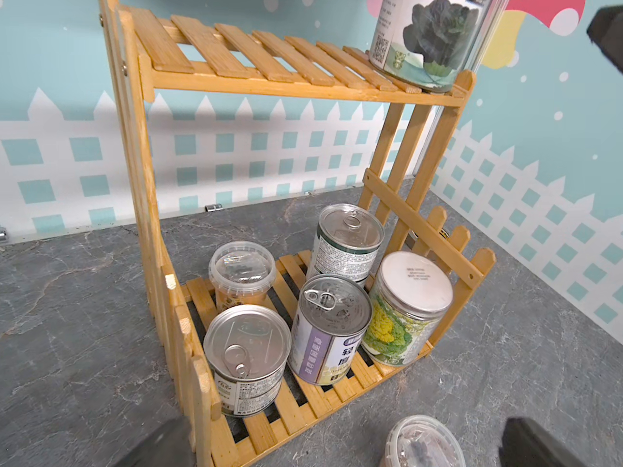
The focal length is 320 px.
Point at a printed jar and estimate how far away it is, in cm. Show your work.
Position in the image: (413, 292)
Edge pixels: (384, 363), (426, 258)
Span in pixels = √((426 − 384)² + (363 − 258)²) = 113 px
Real span ≈ 12.5 cm
Depth = focal length × real span ÷ span in pixels = 320 × 12.5 ÷ 113 = 35.4 cm
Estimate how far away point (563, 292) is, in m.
0.698
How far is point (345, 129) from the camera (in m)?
0.665
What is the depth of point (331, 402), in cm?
33.9
